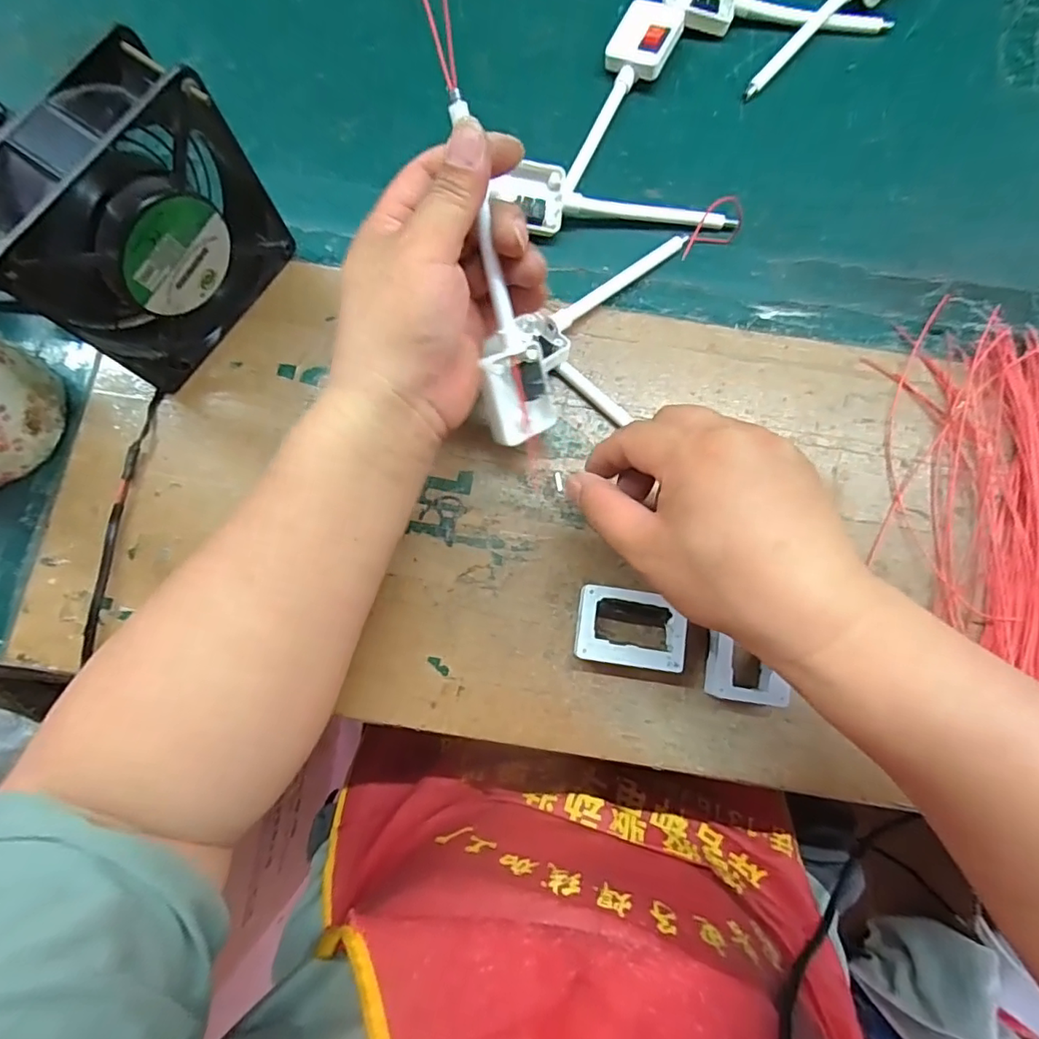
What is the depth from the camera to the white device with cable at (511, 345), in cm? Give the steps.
Edges: (467, 102), (507, 446)
Physical size across the line of sight: about 16.9 cm
Size in pixels = sqrt((507 - 467)^2 + (446 - 102)^2) = 346 px
Focal length: about 550 px
Distance from the camera = focal length * physical size / size in pixels = 550 * 16.9 / 346 = 26.9 cm
